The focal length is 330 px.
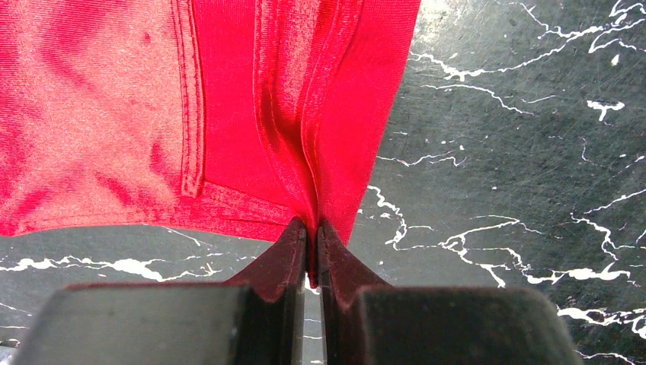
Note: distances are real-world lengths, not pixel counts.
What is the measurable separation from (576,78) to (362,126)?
0.296 feet

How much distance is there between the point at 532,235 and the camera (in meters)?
0.17

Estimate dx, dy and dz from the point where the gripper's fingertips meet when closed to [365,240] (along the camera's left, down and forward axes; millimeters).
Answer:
(-28, 12, 26)

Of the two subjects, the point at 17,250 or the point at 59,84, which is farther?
the point at 17,250

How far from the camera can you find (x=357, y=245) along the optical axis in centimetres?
17.7

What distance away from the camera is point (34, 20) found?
0.401ft

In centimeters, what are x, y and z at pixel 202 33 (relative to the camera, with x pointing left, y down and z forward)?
(4.3, -5.7, 12.2)

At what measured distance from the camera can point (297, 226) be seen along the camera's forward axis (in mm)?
131

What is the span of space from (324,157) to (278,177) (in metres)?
0.02

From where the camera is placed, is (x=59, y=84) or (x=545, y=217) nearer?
(x=59, y=84)

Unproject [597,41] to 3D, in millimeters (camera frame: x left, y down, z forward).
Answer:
(-110, -56, 127)

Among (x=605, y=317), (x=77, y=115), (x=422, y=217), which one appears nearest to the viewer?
(x=77, y=115)

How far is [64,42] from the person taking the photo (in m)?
0.12

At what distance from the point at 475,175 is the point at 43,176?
201 millimetres

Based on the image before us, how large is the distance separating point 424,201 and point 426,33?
77 millimetres

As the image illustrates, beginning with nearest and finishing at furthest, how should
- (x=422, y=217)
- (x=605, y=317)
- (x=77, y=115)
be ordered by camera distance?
1. (x=77, y=115)
2. (x=422, y=217)
3. (x=605, y=317)

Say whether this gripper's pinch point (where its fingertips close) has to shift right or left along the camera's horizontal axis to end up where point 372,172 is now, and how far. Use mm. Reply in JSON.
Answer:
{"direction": "right", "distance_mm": 29}

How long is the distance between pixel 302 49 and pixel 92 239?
150mm

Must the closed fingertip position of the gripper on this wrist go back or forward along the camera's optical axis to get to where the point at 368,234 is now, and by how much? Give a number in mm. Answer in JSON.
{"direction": "forward", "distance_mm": 24}

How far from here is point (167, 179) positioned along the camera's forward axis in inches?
5.98

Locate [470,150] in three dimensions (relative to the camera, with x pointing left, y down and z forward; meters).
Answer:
(-0.070, -0.016, 0.150)

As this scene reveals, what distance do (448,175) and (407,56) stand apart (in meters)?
0.06

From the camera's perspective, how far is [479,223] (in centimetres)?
17.0

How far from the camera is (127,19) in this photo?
121mm

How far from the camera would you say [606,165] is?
15.3 centimetres

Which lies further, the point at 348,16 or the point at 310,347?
the point at 310,347

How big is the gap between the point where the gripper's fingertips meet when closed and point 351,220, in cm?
2.1
